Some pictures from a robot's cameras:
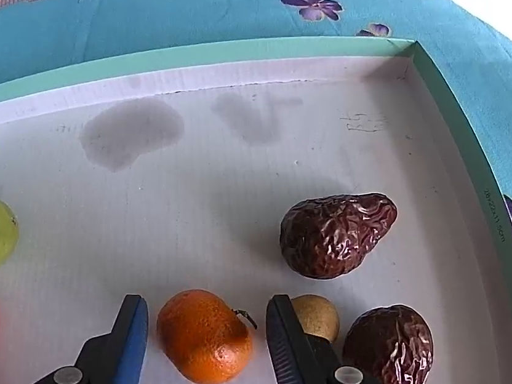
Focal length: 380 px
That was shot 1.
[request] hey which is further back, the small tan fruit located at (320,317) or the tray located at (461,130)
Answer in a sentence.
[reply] Measured from the camera, the farther of the small tan fruit located at (320,317) and the tray located at (461,130) is the tray.
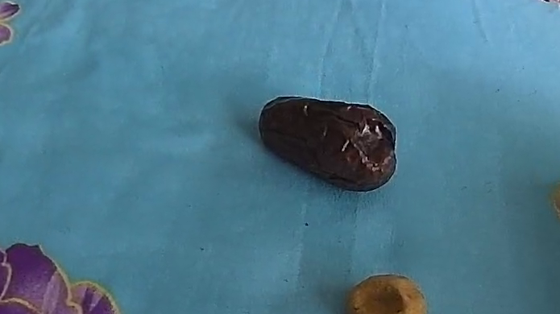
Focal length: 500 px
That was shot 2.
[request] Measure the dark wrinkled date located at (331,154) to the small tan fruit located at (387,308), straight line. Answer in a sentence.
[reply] The small tan fruit located at (387,308) lies at a distance from the dark wrinkled date located at (331,154) of about 6.0 cm.
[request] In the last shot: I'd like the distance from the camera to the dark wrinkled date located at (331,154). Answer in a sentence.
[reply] From the lens, the dark wrinkled date located at (331,154) is about 17.6 cm away.
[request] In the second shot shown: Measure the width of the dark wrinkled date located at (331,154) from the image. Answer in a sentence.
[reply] The width across the dark wrinkled date located at (331,154) works out to 3.0 cm.
